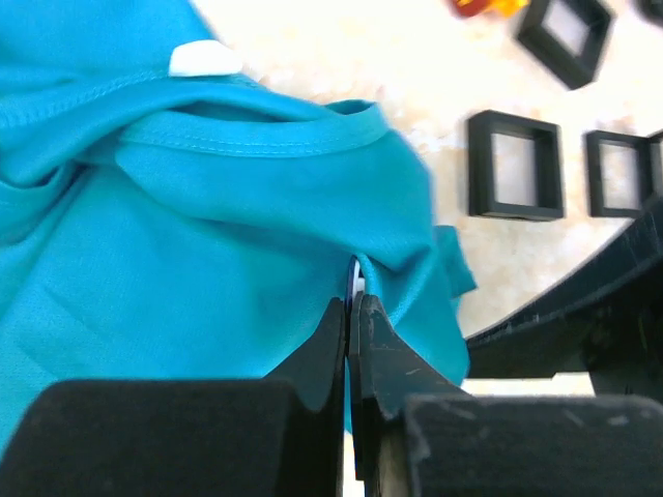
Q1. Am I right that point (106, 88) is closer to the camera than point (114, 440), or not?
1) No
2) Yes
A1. 1)

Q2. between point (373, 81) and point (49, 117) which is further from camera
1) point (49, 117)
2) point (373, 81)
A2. 2)

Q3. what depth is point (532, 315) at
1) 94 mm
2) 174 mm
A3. 2)

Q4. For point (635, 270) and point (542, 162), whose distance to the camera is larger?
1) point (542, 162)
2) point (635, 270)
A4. 1)

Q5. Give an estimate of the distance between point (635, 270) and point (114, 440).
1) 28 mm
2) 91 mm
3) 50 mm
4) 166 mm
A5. 4)

